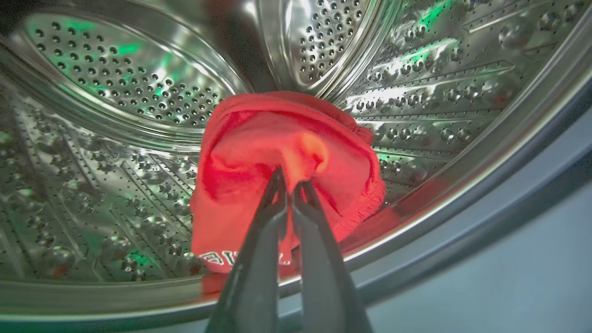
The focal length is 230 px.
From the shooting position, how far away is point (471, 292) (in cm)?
12.7

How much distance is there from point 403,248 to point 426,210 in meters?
0.032

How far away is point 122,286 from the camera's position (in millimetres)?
144

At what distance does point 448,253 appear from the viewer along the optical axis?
0.145 metres

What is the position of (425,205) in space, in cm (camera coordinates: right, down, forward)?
(9.8, 3.3, 16.8)

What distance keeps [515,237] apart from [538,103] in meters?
0.081

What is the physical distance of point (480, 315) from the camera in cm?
11.9

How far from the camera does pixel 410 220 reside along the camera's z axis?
6.70 inches

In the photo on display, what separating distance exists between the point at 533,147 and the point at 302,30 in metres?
0.304

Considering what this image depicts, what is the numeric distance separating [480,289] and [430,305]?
0.030 metres

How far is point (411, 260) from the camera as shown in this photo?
15.8 centimetres

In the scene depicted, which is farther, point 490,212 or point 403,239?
point 403,239

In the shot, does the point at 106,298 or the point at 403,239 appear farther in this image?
the point at 403,239

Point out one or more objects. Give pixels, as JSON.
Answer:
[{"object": "perforated steel drum", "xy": [116, 93]}, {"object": "red garment", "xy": [277, 139]}]

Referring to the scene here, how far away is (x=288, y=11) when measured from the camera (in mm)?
317

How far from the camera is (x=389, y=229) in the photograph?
0.178m

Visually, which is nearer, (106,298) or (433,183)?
(106,298)

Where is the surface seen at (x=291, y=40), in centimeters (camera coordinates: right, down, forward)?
(-0.4, -17.9, 33.8)
